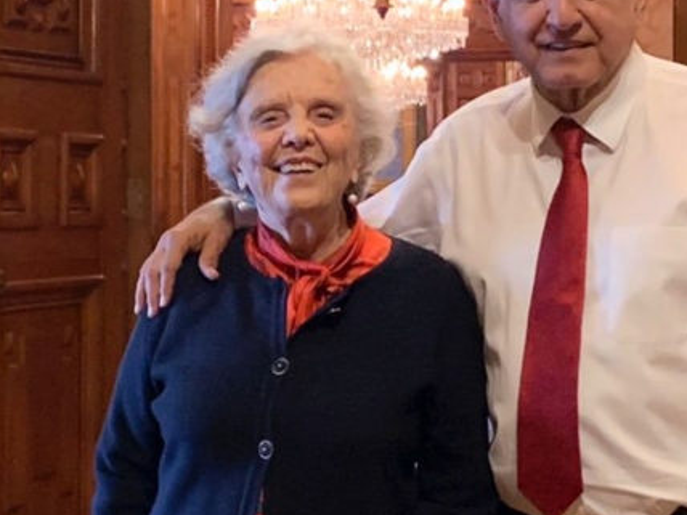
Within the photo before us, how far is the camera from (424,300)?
5.64ft

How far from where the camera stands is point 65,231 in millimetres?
3387

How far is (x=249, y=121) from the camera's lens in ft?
5.77

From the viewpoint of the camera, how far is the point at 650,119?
179cm

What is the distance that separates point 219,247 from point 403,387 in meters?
0.32

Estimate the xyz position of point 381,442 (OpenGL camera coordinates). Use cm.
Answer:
(4, -22, -166)

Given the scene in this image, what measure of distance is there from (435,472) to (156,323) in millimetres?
398

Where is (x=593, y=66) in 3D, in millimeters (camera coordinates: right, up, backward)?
(309, 237, -1749)

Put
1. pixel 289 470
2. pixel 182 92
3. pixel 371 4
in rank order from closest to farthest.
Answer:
pixel 289 470, pixel 182 92, pixel 371 4

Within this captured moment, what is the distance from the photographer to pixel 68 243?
11.2 ft

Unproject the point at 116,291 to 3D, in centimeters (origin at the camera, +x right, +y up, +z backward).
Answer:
(-58, -9, -360)

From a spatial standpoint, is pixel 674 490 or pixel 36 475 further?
pixel 36 475

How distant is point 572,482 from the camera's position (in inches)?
67.1

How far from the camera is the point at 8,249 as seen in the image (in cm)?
318

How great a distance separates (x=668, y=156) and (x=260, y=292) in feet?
1.76

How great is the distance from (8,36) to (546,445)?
1.92 metres

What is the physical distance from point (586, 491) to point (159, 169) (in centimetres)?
288

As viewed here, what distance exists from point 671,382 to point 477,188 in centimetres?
38

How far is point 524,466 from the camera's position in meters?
1.73

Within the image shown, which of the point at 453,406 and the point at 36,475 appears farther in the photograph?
the point at 36,475

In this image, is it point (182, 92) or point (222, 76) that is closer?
point (222, 76)

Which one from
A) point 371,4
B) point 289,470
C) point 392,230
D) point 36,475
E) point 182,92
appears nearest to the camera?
point 289,470

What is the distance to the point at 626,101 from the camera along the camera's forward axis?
1790mm
